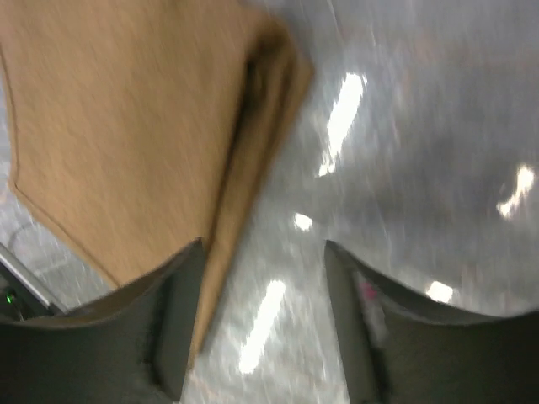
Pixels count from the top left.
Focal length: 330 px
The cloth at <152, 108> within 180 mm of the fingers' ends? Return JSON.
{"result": true}
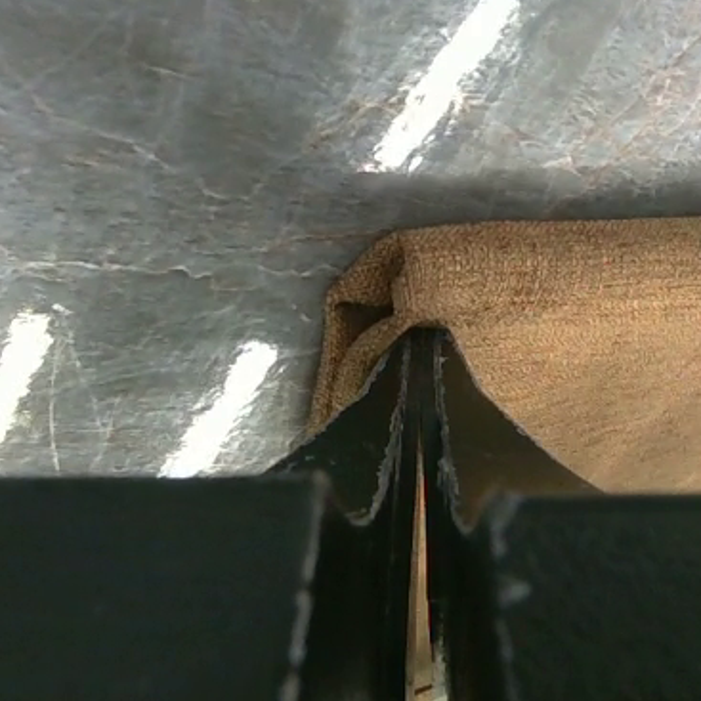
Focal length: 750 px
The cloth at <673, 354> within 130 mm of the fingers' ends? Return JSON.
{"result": true}
